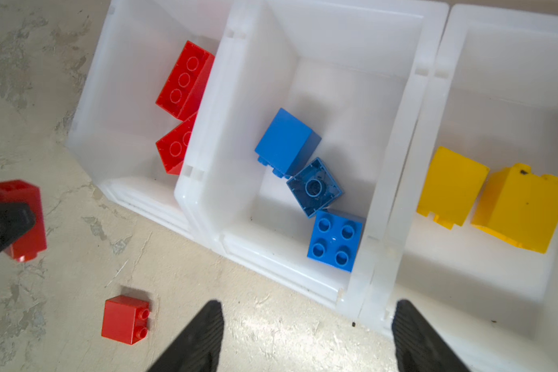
How wide is the blue lego at (314, 186) where the fingers would close on it? Use mm. A rough figure will do. Digits only.
32
please estimate depth for the small blue plastic brick at (290, 141)
Use mm. A rough figure will do. Digits only.
206
Checking: how far is the yellow lego at (522, 201) from my camera right now? Use mm. A rough figure will do. Digits only.
160
